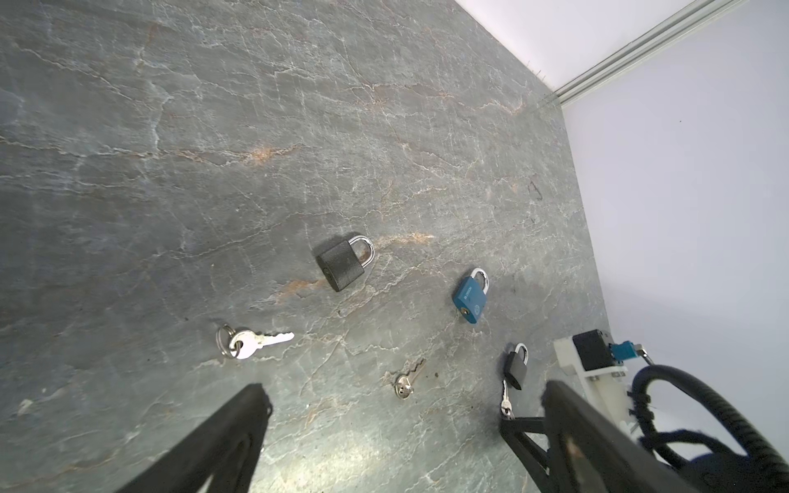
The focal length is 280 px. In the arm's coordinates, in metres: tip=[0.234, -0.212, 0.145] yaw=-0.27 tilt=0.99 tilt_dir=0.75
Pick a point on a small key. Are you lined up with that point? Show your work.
Small key: pixel (253, 341)
Going straight down, the gripper lands at: (278, 374)
Error right in the picture ≈ -0.019 m
Error up in the picture ≈ 0.020 m
Picture right, in the arm's axes = (cos(yaw), sin(yaw)) = (cos(-0.27), sin(-0.27)) = (0.964, -0.267)
Picture up, in the arm's axes = (-sin(yaw), cos(yaw)) = (0.267, 0.964)
Move = error right × picture right + error up × picture up = -0.019 × (0.964, -0.267) + 0.020 × (0.267, 0.964) = (-0.013, 0.024) m
Target = tip + move = (0.234, -0.212) + (-0.013, 0.024) = (0.221, -0.188) m
Length of the move = √((-0.013)² + 0.024²) = 0.027 m
Lined up (within 0.02 m)? 0.027 ≥ 0.02, so no
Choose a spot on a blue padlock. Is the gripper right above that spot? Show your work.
Blue padlock: pixel (469, 298)
Going straight down, the gripper lands at: (278, 374)
Error right in the picture ≈ 0.191 m
Error up in the picture ≈ 0.061 m
Picture right, in the arm's axes = (cos(yaw), sin(yaw)) = (cos(-0.27), sin(-0.27)) = (0.964, -0.267)
Picture up, in the arm's axes = (-sin(yaw), cos(yaw)) = (0.267, 0.964)
Move = error right × picture right + error up × picture up = 0.191 × (0.964, -0.267) + 0.061 × (0.267, 0.964) = (0.200, 0.008) m
Target = tip + move = (0.234, -0.212) + (0.200, 0.008) = (0.434, -0.204) m
Length of the move = √(0.200² + 0.008²) = 0.200 m
Lined up (within 0.02 m)? 0.200 ≥ 0.02, so no
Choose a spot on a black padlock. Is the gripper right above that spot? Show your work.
Black padlock: pixel (338, 261)
Going straight down, the gripper lands at: (278, 374)
Error right in the picture ≈ 0.033 m
Error up in the picture ≈ 0.077 m
Picture right, in the arm's axes = (cos(yaw), sin(yaw)) = (cos(-0.27), sin(-0.27)) = (0.964, -0.267)
Picture up, in the arm's axes = (-sin(yaw), cos(yaw)) = (0.267, 0.964)
Move = error right × picture right + error up × picture up = 0.033 × (0.964, -0.267) + 0.077 × (0.267, 0.964) = (0.052, 0.065) m
Target = tip + move = (0.234, -0.212) + (0.052, 0.065) = (0.286, -0.147) m
Length of the move = √(0.052² + 0.065²) = 0.083 m
Lined up (within 0.02 m)? 0.083 ≥ 0.02, so no
